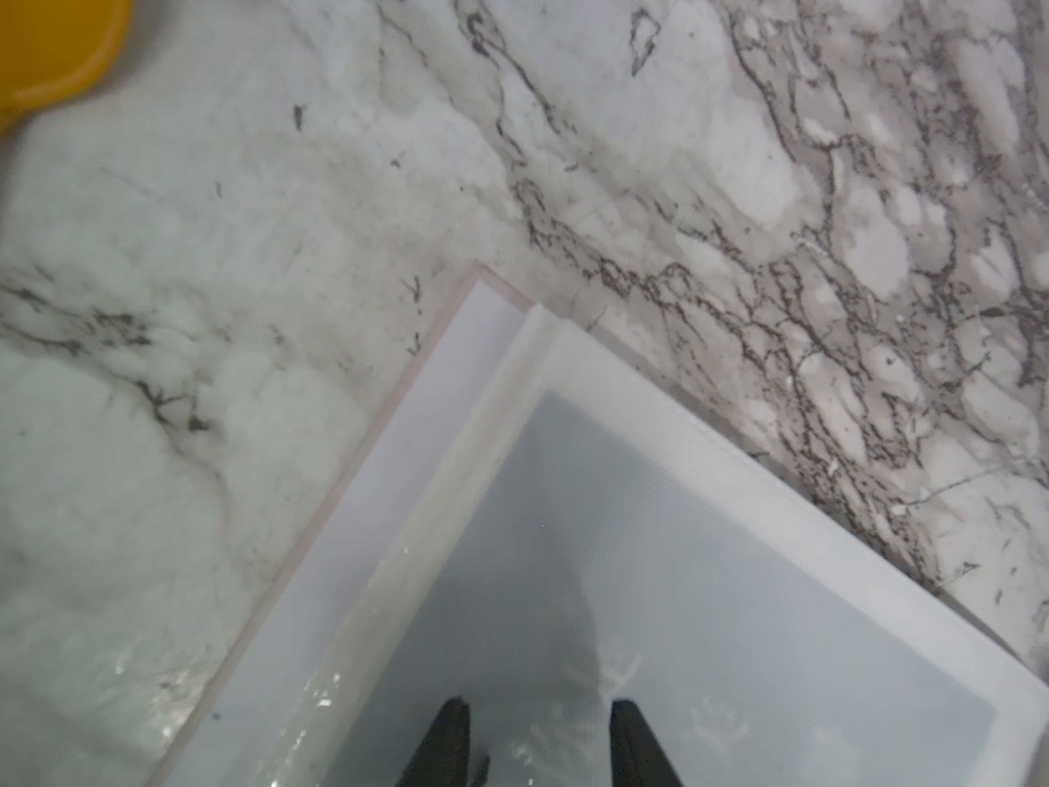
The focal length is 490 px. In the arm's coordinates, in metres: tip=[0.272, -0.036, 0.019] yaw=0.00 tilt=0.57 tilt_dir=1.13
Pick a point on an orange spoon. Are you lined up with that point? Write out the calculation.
Orange spoon: pixel (14, 56)
Going straight down, the gripper lands at: (523, 710)
Error right in the picture ≈ -0.088 m
Error up in the picture ≈ 0.113 m
Picture right, in the arm's axes = (cos(yaw), sin(yaw)) = (cos(0.00), sin(0.00)) = (1.000, 0.000)
Picture up, in the arm's axes = (-sin(yaw), cos(yaw)) = (0.000, 1.000)
Move = error right · picture right + error up · picture up = -0.088 · (1.000, 0.000) + 0.113 · (0.000, 1.000) = (-0.088, 0.113) m
Target = tip + move = (0.272, -0.036) + (-0.088, 0.113) = (0.184, 0.077) m
Length of the move = √((-0.088)² + 0.113²) = 0.143 m
Lined up (within 0.02 m)? 0.143 ≥ 0.02, so no
